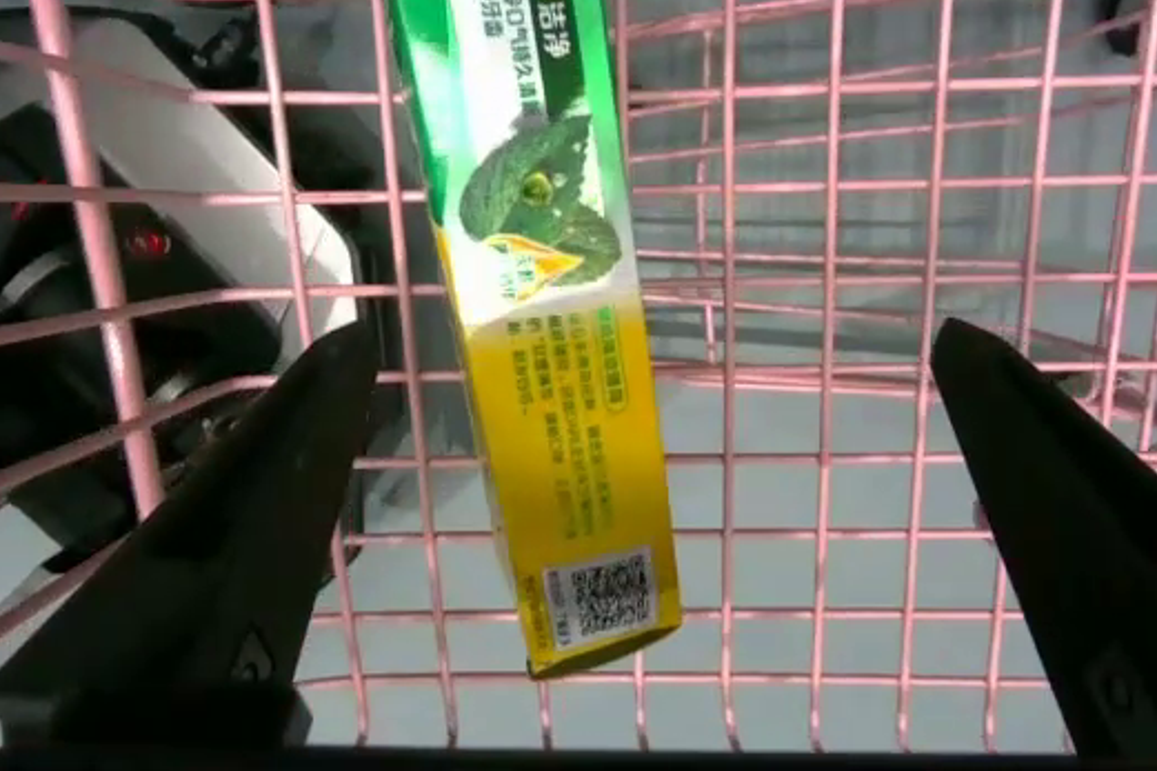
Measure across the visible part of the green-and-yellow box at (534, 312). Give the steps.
Real size: about 3.9 cm
Edge pixels: (459, 325), (641, 296)
Size in pixels = sqrt((641 - 459)^2 + (325 - 296)^2) = 184 px
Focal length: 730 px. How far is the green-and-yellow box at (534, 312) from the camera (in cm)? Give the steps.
Distance from the camera = focal length * real size / size in pixels = 730 * 3.9 / 184 = 15.5 cm
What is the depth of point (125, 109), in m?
0.591
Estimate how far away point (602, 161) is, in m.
0.148
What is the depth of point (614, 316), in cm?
15.7
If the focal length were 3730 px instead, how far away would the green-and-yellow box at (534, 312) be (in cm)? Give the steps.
Distance from the camera = focal length * real size / size in pixels = 3730 * 3.9 / 184 = 79.1 cm
